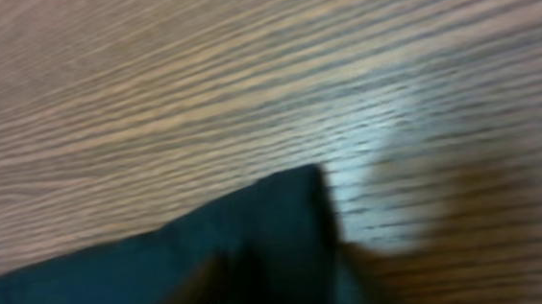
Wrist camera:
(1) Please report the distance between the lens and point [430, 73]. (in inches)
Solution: 4 inches
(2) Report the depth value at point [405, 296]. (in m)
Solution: 0.09 metres
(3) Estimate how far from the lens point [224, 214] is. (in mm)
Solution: 114 millimetres
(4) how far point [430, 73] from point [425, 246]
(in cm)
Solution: 5 centimetres
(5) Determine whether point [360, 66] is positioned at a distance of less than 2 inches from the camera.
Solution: no
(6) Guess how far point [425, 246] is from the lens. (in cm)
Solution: 9 centimetres
